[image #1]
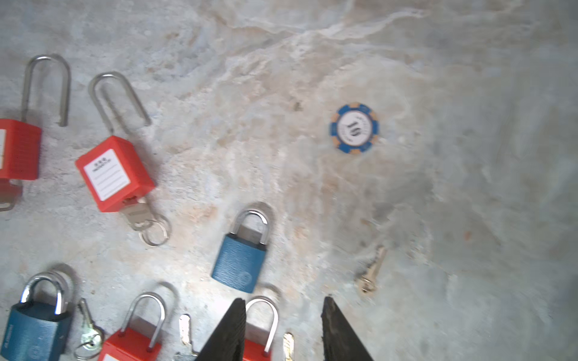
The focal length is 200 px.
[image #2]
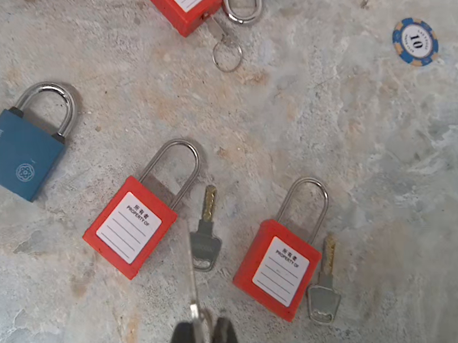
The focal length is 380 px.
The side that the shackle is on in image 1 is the left.
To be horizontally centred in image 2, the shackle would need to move left.
